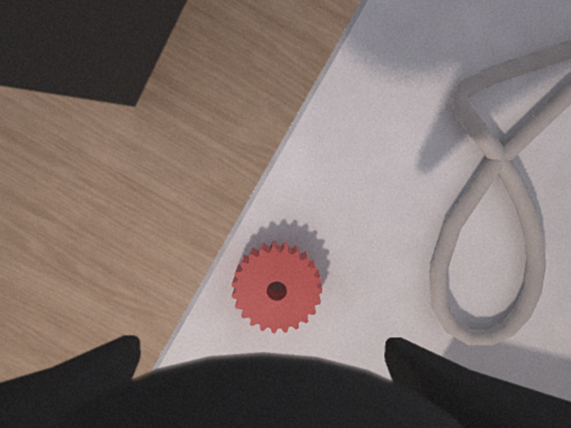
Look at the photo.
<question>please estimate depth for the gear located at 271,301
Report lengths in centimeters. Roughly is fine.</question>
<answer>Approximately 16 cm.</answer>
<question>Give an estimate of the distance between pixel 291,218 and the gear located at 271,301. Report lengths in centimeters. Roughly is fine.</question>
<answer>Close to 3 cm.</answer>
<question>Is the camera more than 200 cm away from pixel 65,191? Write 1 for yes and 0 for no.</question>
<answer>0</answer>
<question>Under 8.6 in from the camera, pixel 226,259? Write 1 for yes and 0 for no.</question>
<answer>1</answer>
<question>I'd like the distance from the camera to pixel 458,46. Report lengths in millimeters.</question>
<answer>Somewhere near 152 mm.</answer>
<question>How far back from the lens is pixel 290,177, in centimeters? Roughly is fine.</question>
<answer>Estimated at 16 cm.</answer>
